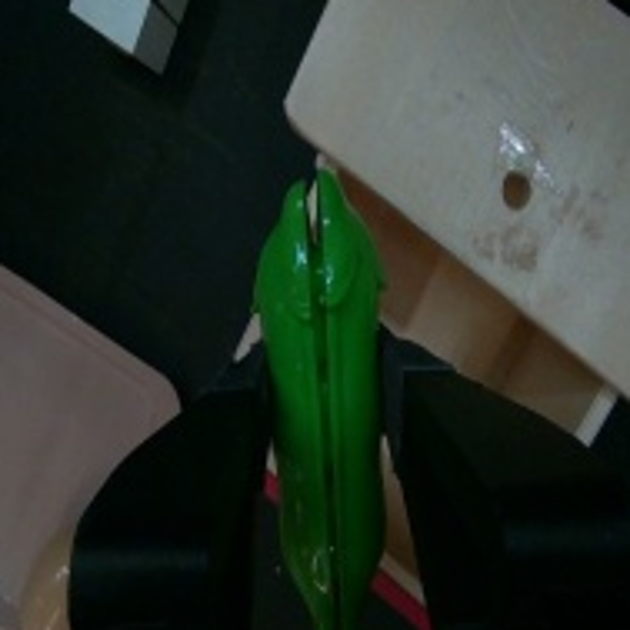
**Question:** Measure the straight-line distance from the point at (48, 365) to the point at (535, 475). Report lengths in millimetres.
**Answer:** ~257 millimetres

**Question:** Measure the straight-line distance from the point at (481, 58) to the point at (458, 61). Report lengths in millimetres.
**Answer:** ~6 millimetres

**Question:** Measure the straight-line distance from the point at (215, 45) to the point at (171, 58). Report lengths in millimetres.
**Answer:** ~22 millimetres

